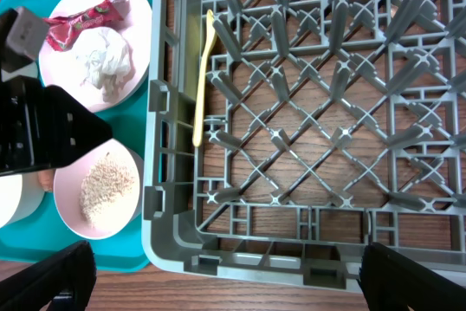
Cutting the print down the middle and keeping only the right piece, would you still have most of the plate seen at 69,63? -> no
Would turning the camera to the right make the plate seen at 69,63 drift toward the edge of the frame? -> yes
